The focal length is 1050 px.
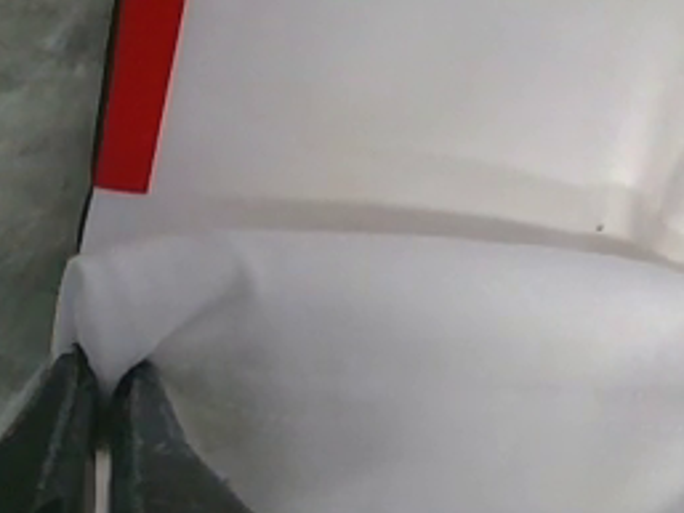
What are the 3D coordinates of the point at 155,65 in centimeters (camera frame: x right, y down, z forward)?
(-2.9, -3.0, 15.9)

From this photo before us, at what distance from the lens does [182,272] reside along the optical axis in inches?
6.16

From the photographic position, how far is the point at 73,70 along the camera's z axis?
161 mm

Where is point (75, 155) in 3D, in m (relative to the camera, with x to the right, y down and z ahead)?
(-0.044, -0.017, 0.167)

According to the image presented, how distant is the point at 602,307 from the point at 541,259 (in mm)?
13

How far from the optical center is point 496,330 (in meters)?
0.180

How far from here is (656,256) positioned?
0.212 metres

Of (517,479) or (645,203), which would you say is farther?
(645,203)

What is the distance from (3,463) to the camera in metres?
0.098

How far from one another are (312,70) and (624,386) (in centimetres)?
7.7

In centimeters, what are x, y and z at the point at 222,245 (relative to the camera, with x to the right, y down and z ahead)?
(-1.9, -0.2, 16.3)

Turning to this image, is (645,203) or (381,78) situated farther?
(645,203)

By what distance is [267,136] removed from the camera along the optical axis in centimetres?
17.5

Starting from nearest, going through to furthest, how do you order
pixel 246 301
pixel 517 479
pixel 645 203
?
pixel 246 301 < pixel 517 479 < pixel 645 203

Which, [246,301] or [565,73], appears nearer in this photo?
[246,301]

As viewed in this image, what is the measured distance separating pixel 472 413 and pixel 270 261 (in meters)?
0.044

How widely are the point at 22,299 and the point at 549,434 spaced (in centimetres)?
9.3

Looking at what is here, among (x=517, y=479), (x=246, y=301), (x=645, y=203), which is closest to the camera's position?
(x=246, y=301)

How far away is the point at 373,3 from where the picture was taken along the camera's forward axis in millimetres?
172

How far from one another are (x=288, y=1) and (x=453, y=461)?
80 millimetres

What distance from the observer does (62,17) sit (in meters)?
0.157

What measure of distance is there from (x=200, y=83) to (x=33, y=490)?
8.9 cm

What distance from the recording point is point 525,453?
0.184m
